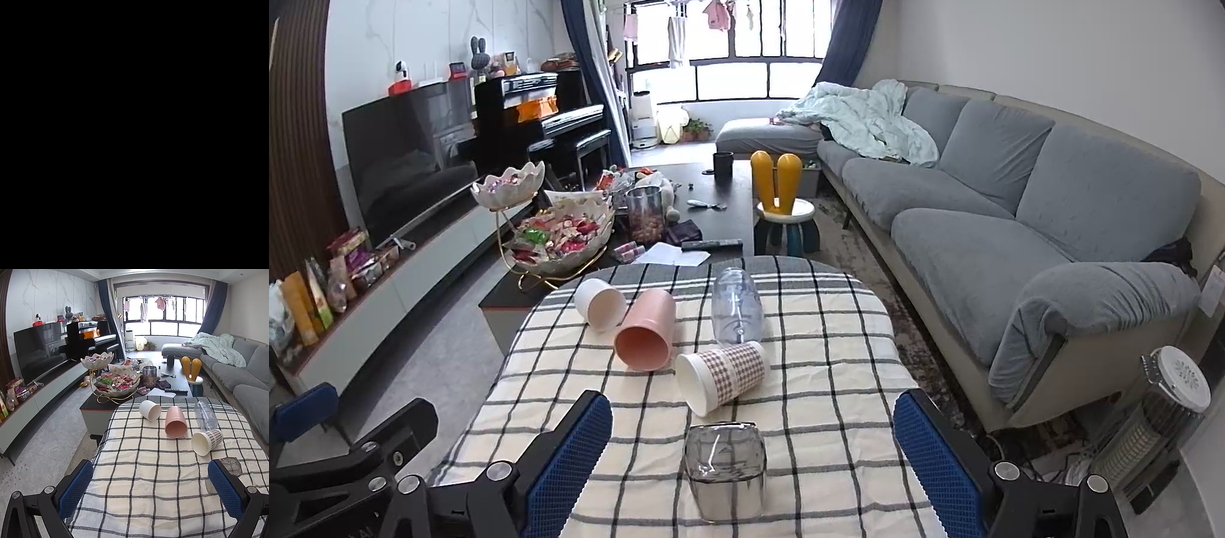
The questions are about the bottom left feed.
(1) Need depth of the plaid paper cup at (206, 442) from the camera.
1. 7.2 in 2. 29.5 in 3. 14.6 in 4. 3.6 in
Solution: 3.
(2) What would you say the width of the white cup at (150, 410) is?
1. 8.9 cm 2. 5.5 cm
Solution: 1.
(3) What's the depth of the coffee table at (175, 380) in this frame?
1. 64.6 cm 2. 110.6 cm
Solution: 2.
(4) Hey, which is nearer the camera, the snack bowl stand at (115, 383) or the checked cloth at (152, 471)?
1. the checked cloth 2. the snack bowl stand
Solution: 1.
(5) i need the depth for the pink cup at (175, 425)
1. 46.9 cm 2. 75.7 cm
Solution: 1.
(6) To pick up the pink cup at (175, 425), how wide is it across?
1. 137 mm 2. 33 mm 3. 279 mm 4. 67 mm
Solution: 4.
